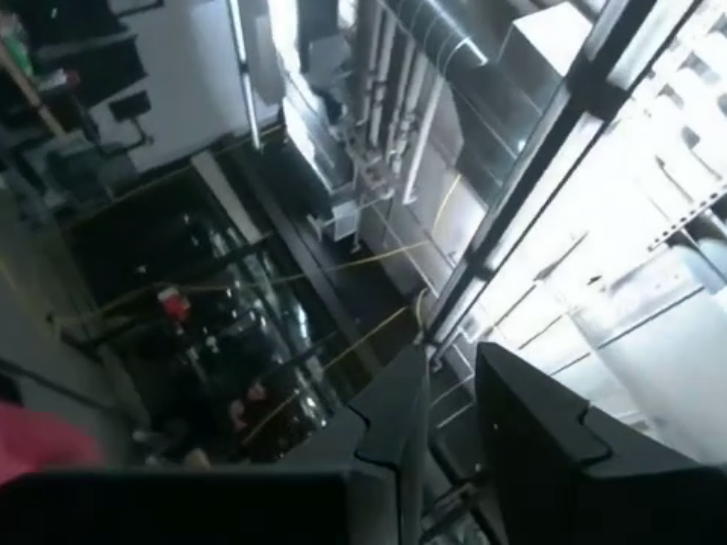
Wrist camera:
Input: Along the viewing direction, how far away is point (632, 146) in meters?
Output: 2.18 metres or so.
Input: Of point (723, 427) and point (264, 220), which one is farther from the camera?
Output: Point (264, 220) is more distant.
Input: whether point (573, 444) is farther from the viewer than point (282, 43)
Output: nope
